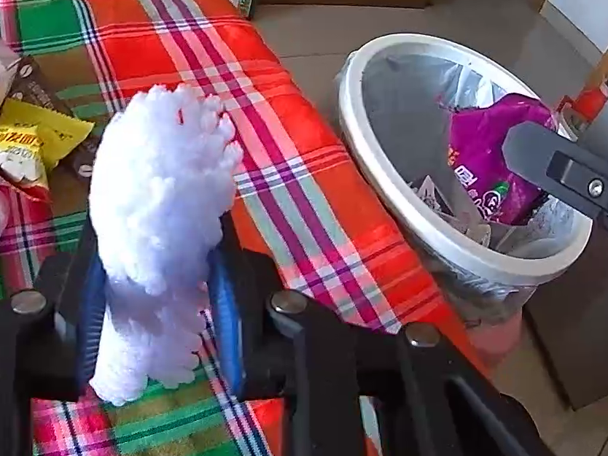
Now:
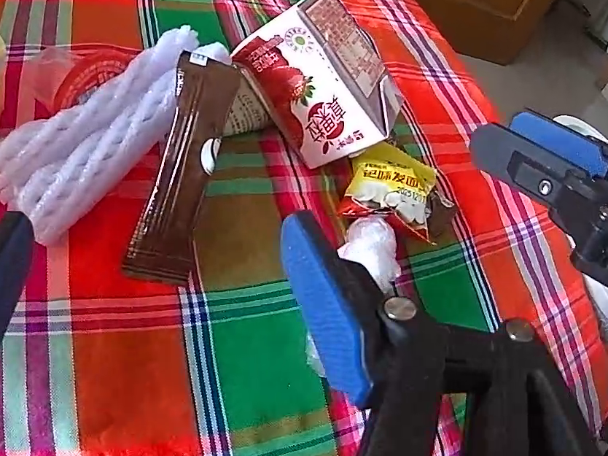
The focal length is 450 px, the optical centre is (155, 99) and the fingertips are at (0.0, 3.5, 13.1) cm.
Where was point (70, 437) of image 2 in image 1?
out of view
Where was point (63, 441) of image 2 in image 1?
out of view
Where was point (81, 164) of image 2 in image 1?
out of view
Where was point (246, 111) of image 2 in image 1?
out of view
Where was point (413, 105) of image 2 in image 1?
[117, 62]
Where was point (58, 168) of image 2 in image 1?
out of view
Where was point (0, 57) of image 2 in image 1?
out of view
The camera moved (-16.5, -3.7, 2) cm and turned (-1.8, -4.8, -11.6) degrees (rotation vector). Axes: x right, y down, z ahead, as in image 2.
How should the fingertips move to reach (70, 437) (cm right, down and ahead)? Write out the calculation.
Same point in image 1: out of view, so can't triangulate
Depth by eye ~ 11.7 cm
Right of the camera ~ -2.8 cm
Down from the camera ~ 11.3 cm
Offset = (right, down, depth) - fingertips = (-2.8, 11.3, 11.7) - (0.0, 3.5, 13.1) = (-2.8, 7.8, -1.4) cm
Is that point where the fingertips would close? no
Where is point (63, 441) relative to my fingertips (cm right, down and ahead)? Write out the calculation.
Same point in image 1: out of view, so can't triangulate
Depth by eye ~ 11.6 cm
Right of the camera ~ -3.1 cm
Down from the camera ~ 11.4 cm
Offset = (right, down, depth) - fingertips = (-3.1, 11.4, 11.6) - (0.0, 3.5, 13.1) = (-3.1, 7.9, -1.5) cm
Is that point where the fingertips would close? no
